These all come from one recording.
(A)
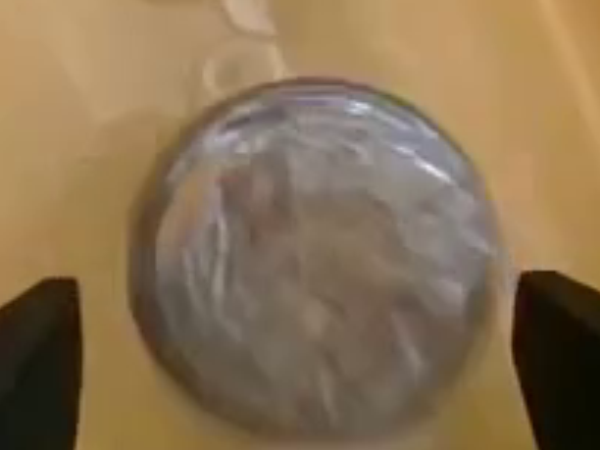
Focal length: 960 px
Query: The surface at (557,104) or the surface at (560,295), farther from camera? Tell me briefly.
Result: It's the surface at (557,104).
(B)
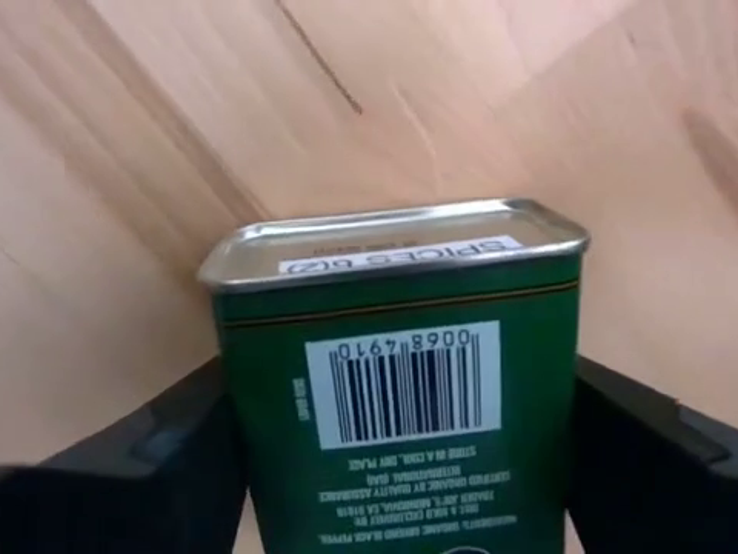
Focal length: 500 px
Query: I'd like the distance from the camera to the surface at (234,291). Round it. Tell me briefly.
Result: It's about 7 centimeters away.
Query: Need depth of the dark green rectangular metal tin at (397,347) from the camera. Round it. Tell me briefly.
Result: Estimated at 7 centimeters.
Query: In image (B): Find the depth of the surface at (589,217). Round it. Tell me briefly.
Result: Looks like 10 centimeters.
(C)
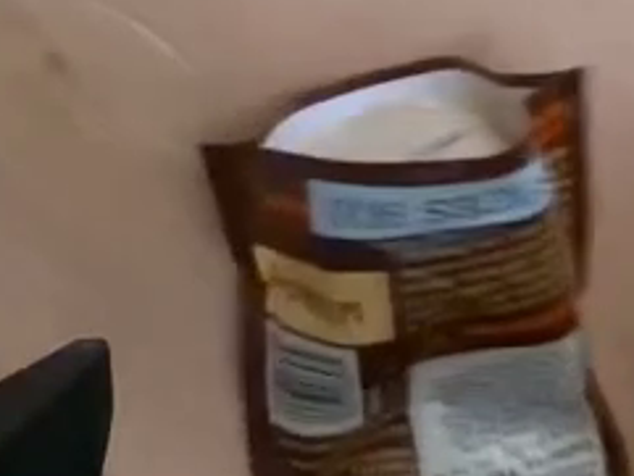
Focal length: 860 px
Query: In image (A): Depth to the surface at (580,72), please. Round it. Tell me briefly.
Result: 15 centimeters from the camera.
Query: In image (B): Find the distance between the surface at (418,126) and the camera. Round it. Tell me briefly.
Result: That's 9 centimeters.
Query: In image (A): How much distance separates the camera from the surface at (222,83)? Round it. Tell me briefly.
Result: Its depth is about 14 centimeters.
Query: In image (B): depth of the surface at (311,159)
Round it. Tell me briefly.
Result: Looks like 10 centimeters.
